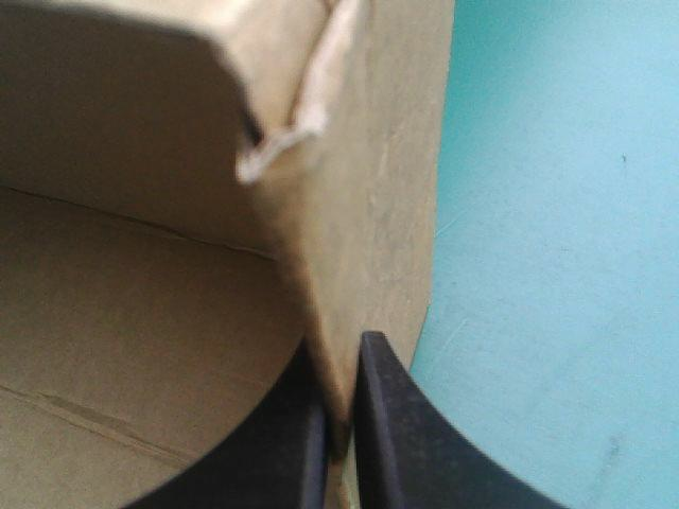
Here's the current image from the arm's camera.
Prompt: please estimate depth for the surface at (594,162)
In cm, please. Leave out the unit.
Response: 27.7

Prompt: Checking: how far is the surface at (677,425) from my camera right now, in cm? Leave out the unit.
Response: 20.6

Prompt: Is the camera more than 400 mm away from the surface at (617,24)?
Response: no

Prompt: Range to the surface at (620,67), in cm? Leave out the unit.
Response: 31.2

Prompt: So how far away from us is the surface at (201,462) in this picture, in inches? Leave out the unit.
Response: 2.7

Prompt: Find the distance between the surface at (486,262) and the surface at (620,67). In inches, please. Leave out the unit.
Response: 6.2

